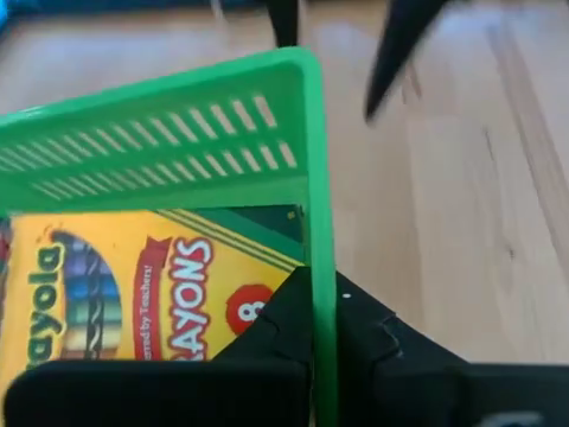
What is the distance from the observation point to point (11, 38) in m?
0.527

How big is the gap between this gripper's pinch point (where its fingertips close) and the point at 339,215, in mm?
205

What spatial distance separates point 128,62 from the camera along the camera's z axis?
46.3 cm

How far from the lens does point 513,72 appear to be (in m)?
0.377

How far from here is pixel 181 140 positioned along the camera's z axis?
0.164m

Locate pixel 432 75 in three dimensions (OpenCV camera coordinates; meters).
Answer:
(0.148, -0.139, 0.388)

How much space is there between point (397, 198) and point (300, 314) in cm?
25.6

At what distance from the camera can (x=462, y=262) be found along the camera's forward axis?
0.909 feet

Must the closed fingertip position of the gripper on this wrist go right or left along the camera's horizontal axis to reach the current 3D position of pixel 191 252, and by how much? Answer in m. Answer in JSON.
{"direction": "left", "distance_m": 0.038}

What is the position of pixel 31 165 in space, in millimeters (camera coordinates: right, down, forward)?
(-124, -23, 184)

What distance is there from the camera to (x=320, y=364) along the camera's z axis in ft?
0.281

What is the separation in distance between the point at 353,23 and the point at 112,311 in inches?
17.28

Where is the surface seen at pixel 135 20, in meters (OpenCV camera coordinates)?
(-0.201, -0.260, 0.513)

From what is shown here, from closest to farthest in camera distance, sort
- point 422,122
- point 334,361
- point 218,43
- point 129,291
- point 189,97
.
point 334,361 < point 129,291 < point 189,97 < point 422,122 < point 218,43

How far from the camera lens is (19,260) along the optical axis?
129 mm

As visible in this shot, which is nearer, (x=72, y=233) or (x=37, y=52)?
(x=72, y=233)

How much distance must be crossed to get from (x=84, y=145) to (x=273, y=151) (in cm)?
8.5

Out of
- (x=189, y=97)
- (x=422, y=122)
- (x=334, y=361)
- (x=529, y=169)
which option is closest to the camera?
(x=334, y=361)

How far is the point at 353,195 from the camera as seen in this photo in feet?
1.050

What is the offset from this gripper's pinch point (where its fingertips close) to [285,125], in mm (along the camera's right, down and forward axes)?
(-8, -55, 42)

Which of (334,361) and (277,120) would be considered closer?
(334,361)

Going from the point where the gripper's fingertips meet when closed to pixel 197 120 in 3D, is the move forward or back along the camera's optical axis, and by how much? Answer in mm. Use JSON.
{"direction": "forward", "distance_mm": 43}

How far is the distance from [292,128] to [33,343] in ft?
0.383

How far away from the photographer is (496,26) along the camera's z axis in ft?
1.372

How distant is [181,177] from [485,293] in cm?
21.5

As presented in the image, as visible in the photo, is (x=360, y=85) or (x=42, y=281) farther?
(x=360, y=85)

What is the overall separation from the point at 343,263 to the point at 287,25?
17.0 centimetres
